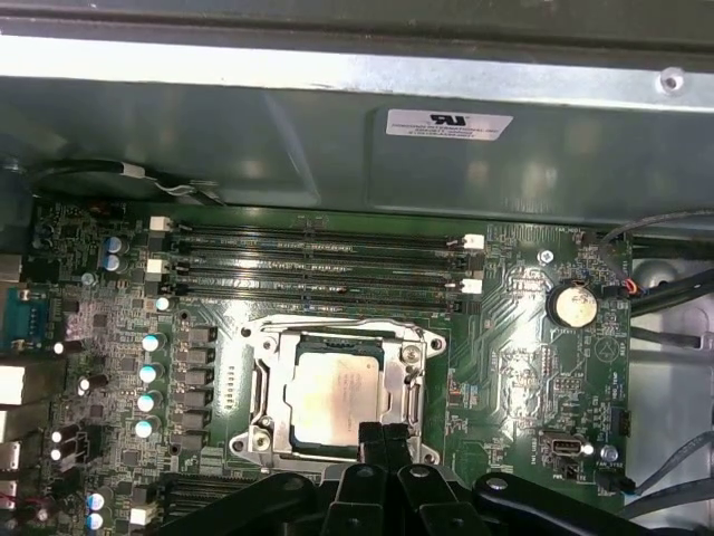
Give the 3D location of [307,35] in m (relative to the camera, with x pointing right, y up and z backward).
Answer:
(-0.008, 0.040, -0.074)

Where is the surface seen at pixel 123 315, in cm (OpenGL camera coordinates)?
(-11.6, -2.1, -22.1)

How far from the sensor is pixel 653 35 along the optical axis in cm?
7.2

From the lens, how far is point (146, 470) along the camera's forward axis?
0.22m

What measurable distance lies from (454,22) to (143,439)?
22.6 cm

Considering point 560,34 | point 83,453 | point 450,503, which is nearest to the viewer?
point 560,34

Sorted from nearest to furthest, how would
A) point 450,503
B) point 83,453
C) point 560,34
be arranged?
point 560,34 → point 450,503 → point 83,453

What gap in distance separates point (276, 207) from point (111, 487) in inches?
6.34

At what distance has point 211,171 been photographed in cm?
18.0

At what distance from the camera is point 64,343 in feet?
0.69

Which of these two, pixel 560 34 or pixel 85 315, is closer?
pixel 560 34

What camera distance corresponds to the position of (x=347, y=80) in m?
0.07

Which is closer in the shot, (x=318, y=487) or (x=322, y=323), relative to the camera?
(x=318, y=487)

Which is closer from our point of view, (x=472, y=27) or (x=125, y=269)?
(x=472, y=27)

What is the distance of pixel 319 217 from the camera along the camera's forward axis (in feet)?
0.73

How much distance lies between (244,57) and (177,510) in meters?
0.21

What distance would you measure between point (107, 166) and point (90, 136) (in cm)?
2.9

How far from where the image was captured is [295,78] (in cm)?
7.4

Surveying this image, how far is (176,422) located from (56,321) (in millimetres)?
80

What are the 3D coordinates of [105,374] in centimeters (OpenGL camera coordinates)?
(-12.5, -5.1, -22.0)

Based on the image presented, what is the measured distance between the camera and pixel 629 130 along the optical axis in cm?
10.6

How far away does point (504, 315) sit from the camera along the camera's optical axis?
21.9 cm

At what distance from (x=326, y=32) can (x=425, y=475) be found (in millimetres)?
104
